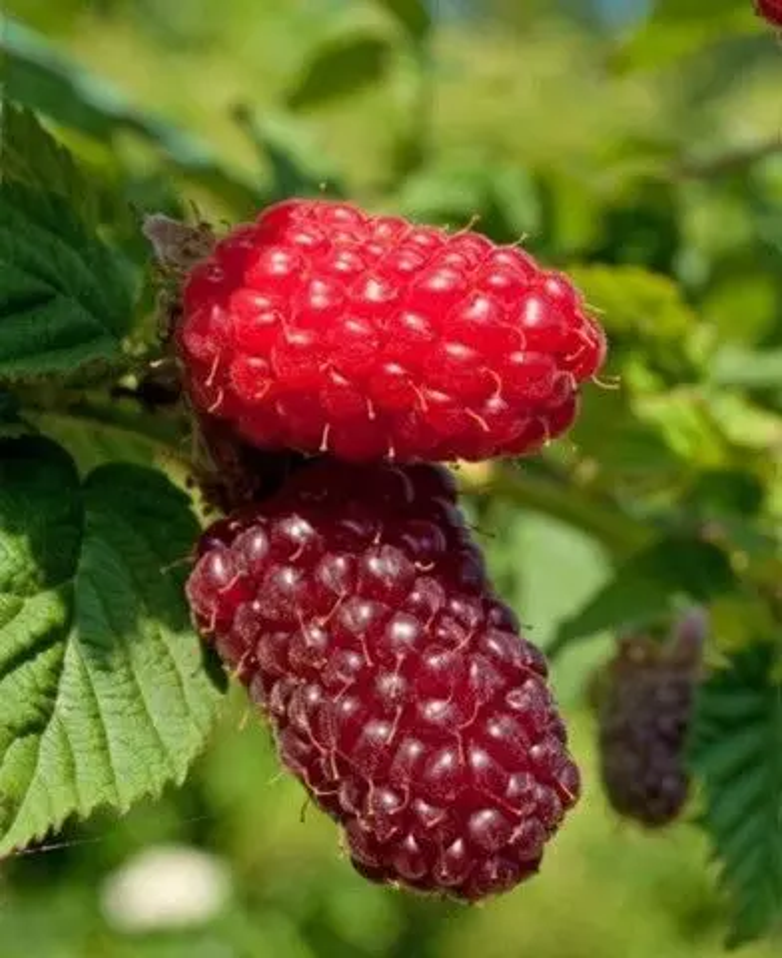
Please compare the white blurred flower and the ripe red raspberry @ <391, 673> and say which is nearer to the camera. Answer in a sentence.
Answer: The ripe red raspberry is nearer.
Quick question, how long is the cluster of berries, in metres? Answer in a sentence.
Answer: That's around 0.058 metres.
The ripe red raspberry @ <391, 673>: how wide, in metres? Tell me briefly.
Answer: Looks like 0.022 metres.
Can you tell whether the cluster of berries is broader than 0.08 metres?
Answer: no
How long does the ripe red raspberry @ <391, 673> measure from end to end, in metres? Tell me briefly.
Answer: Roughly 0.038 metres.
